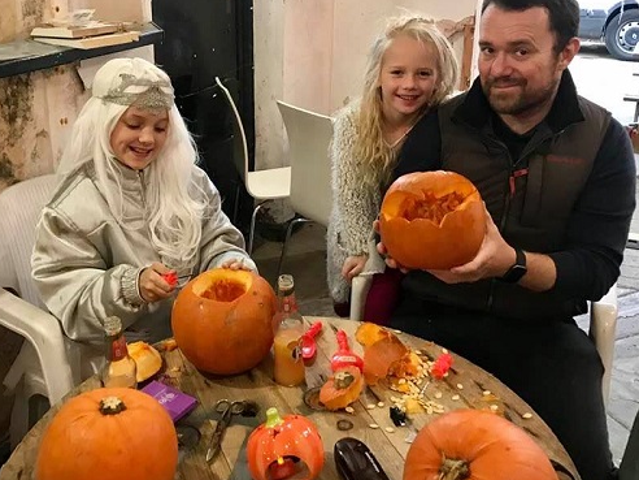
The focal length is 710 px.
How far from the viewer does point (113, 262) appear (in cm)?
198

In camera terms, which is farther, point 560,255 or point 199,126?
point 199,126

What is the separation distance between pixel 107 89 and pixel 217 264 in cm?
58

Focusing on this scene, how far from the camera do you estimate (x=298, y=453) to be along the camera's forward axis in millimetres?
1184

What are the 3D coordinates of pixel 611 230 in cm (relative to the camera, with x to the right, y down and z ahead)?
(75, -2, 185)

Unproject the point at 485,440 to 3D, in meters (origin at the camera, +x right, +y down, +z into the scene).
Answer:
(0.24, 0.30, 1.06)

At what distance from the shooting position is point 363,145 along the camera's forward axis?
7.36 ft

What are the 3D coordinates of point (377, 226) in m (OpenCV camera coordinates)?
(0.13, -0.03, 1.66)

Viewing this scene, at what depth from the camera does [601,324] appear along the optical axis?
190cm

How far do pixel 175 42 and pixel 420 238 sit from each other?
7.86 ft

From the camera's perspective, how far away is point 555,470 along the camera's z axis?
1.19 meters

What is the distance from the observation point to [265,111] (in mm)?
4268

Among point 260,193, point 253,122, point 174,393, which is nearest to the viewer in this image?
point 174,393

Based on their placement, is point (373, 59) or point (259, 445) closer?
point (259, 445)

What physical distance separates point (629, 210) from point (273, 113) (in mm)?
2720

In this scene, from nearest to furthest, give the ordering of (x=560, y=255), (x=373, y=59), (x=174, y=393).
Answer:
(x=174, y=393) < (x=560, y=255) < (x=373, y=59)

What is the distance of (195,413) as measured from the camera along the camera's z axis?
1394 mm

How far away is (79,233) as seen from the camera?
189 cm

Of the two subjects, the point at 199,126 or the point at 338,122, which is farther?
the point at 199,126

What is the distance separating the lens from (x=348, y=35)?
179 inches

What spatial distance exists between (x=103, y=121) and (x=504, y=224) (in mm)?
1102

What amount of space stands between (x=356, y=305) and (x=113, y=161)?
0.81 metres

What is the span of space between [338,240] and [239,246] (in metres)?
0.36
